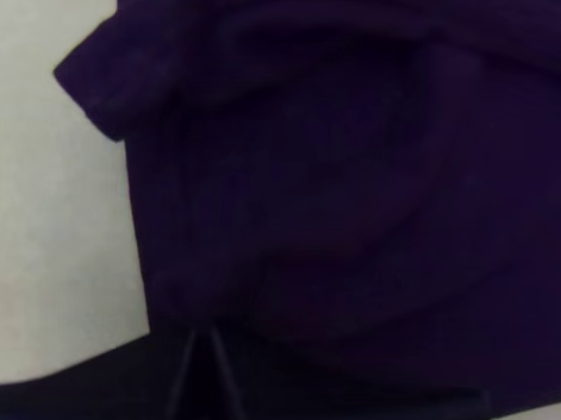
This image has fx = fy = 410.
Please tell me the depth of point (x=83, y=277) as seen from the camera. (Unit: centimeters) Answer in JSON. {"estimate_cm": 13.8}
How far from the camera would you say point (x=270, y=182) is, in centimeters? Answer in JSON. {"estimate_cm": 15.5}
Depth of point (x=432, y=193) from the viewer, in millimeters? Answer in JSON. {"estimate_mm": 170}
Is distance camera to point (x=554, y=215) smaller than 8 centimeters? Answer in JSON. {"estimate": false}
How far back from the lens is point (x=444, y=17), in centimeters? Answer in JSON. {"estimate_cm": 17.1}
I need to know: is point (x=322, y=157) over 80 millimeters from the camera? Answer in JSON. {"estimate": true}
